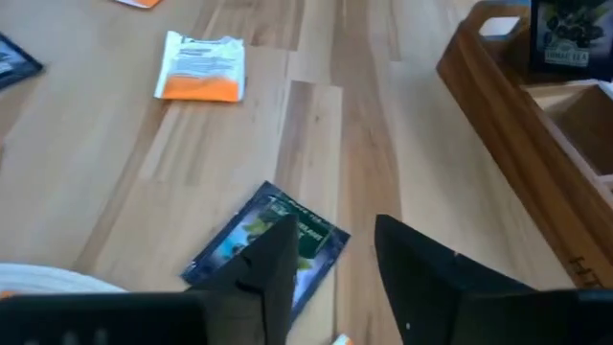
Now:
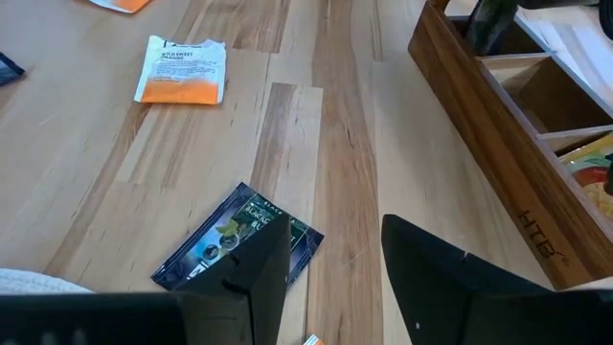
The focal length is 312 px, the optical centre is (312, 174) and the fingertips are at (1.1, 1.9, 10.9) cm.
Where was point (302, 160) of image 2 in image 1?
[324, 159]
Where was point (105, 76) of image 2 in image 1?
[124, 71]
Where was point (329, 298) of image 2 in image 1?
[356, 297]
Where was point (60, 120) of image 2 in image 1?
[81, 115]
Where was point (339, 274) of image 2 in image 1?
[365, 273]
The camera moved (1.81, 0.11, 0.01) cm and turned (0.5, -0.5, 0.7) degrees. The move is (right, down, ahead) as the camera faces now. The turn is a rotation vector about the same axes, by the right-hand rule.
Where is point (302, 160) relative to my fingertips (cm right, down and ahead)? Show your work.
Same point in image 1: (324, 159)
Lens distortion: small
Corrected for the turn = (324, 159) rotated by (-0.5, 0.5, -0.7) degrees = (327, 162)
Shift in x = 327 - 302 = 25 px
Pixels from centre = 327 - 312 = 15 px
Depth = (focal length × move right - pixels from centre × move ahead) / shift = (312 × 1.81 - 15 × 0.01) / 25 = (564.72 - 0.15) / 25 = 564.57 / 25 = 22.6 cm
Right of the camera = (x - centre x) × depth / focal length = (302 - 312) × 22.6 / 312 = -0.7 cm
Down from the camera = (y - centre y) × depth / focal length = (160 - 174) × 22.6 / 312 = -1.0 cm
From the fingertips = (right, down, depth) - fingertips = (-0.7, -1.0, 22.6) - (1.1, 1.9, 10.9) = (-1.8, -2.9, 11.7) cm
Is that point where the fingertips would close? no
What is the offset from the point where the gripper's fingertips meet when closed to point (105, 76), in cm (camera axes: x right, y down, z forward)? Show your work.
Same point in image 1: (124, 71)
Lens distortion: small
Corrected for the turn = (124, 71) rotated by (-0.5, 0.5, -0.7) degrees = (127, 77)
Shift in x = 127 - 105 = 22 px
Pixels from centre = 127 - 312 = -185 px
Depth = (focal length × move right - pixels from centre × move ahead) / shift = (312 × 1.81 - (-185) × 0.01) / 22 = (564.72 - (-1.85)) / 22 = 566.57 / 22 = 25.8 cm
Right of the camera ≈ -17.3 cm
Down from the camera ≈ -8.2 cm
From the fingertips = (right, down, depth) - fingertips = (-17.3, -8.2, 25.8) - (1.1, 1.9, 10.9) = (-18.4, -10.1, 14.9) cm
Is that point where the fingertips would close? no
